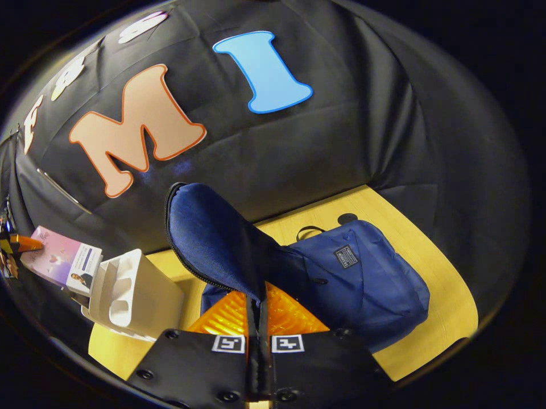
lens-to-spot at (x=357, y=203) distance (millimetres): 470
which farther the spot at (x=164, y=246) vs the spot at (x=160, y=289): spot at (x=164, y=246)
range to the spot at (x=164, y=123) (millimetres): 321
